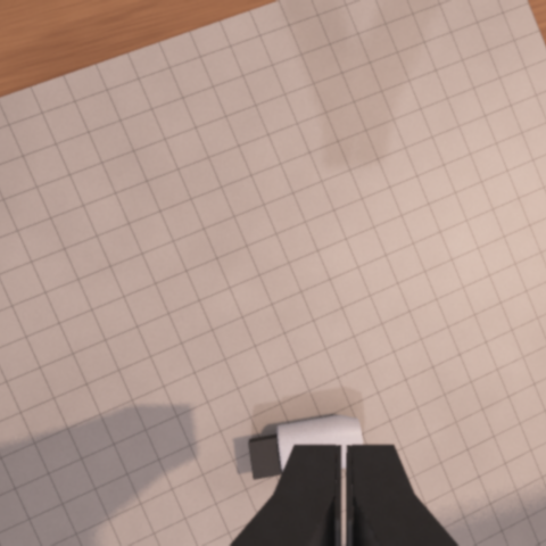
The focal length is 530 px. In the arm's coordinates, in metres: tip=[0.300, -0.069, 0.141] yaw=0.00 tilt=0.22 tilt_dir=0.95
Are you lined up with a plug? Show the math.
Plug: at (300, 432)
Going straight down, the gripper lands at: (314, 397)
Error right in the picture ≈ -0.006 m
Error up in the picture ≈ -0.010 m
Picture right, in the arm's axes = (cos(yaw), sin(yaw)) = (cos(0.00), sin(0.00)) = (1.000, 0.000)
Picture up, in the arm's axes = (-sin(yaw), cos(yaw)) = (0.000, 1.000)
Move = error right · picture right + error up · picture up = -0.006 · (1.000, 0.000) + (-0.010) · (0.000, 1.000) = (-0.006, -0.010) m
Target = tip + move = (0.300, -0.069) + (-0.006, -0.010) = (0.294, -0.079) m
Length of the move = √((-0.006)² + (-0.010)²) = 0.012 m
Lined up (within 0.02 m)? 0.012 < 0.02, so yes
